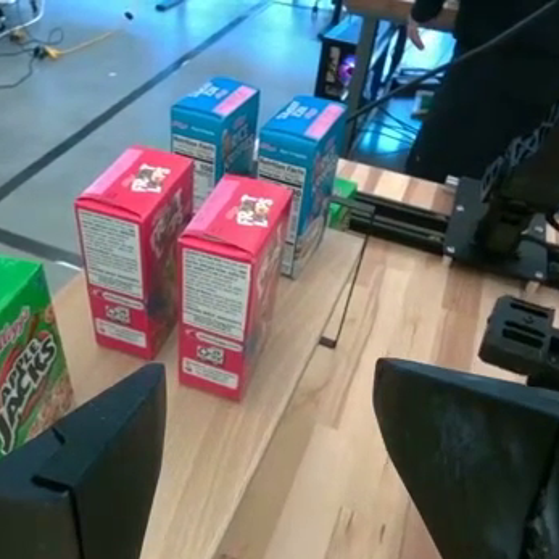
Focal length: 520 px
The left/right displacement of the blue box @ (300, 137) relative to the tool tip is 4cm to the right.
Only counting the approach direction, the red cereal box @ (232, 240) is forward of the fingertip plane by 16cm.
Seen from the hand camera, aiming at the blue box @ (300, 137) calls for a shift up.
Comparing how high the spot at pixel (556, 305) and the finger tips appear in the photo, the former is higher.
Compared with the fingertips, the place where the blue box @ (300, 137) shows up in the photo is higher.
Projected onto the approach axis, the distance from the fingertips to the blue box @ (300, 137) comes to 27cm.
